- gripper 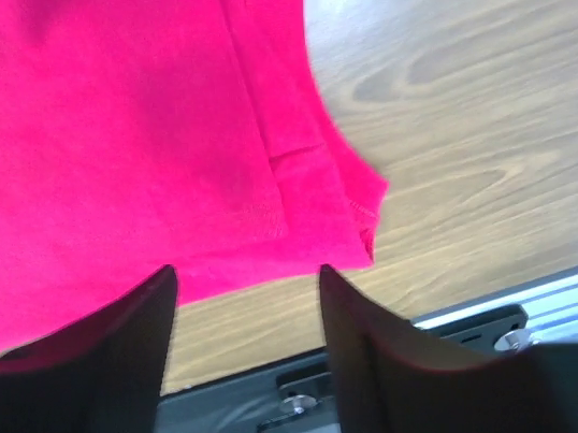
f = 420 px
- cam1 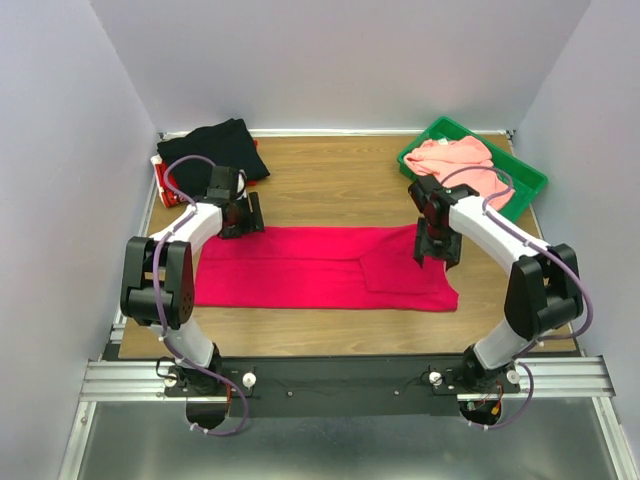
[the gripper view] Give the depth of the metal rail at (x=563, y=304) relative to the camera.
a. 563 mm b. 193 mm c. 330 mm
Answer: c. 330 mm
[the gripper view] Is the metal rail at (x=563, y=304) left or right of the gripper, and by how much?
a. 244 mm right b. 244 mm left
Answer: a. 244 mm right
